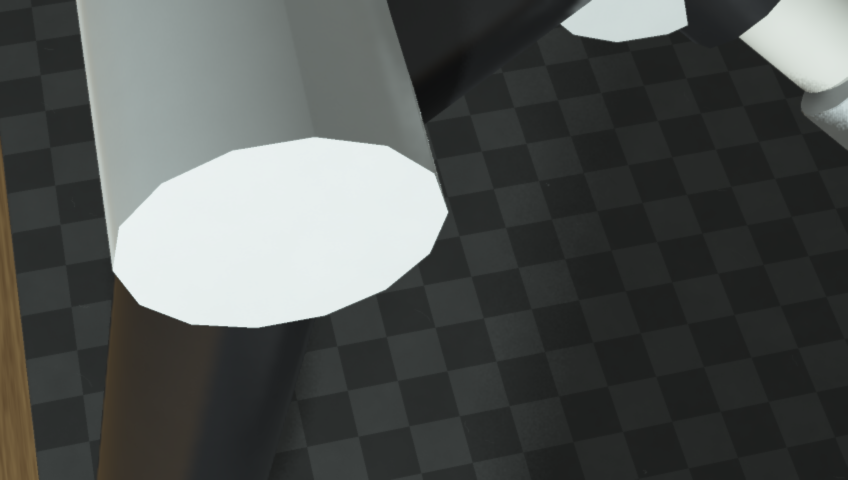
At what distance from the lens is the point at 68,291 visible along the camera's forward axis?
0.990 meters

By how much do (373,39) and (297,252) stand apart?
2.38 inches

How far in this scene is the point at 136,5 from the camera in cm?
39.9

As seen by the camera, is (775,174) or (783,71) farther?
(775,174)

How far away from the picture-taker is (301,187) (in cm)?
38.4

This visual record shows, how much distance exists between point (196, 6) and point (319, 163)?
0.054m

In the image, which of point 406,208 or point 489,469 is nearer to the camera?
point 406,208

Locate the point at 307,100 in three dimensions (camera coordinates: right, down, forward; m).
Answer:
(-0.029, -0.034, 0.373)

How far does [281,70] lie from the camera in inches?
14.88

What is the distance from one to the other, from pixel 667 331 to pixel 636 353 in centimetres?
2.7

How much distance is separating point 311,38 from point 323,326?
607 millimetres

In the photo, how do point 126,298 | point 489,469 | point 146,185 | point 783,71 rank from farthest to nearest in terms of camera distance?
point 489,469 → point 783,71 → point 126,298 → point 146,185

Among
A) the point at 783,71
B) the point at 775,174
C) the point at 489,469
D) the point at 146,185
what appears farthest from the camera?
the point at 775,174

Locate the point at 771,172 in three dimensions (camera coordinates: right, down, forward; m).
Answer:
(0.242, -0.047, 1.061)

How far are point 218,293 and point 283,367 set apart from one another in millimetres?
93

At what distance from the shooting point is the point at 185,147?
0.371 metres

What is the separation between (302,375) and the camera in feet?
3.160

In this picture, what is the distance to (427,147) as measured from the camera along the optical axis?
0.399m

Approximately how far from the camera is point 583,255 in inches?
40.11

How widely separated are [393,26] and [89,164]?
664 mm

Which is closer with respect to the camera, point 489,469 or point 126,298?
point 126,298

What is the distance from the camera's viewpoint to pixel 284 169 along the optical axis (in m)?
0.376

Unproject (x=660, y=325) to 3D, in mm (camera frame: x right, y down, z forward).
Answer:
(154, 56, 992)
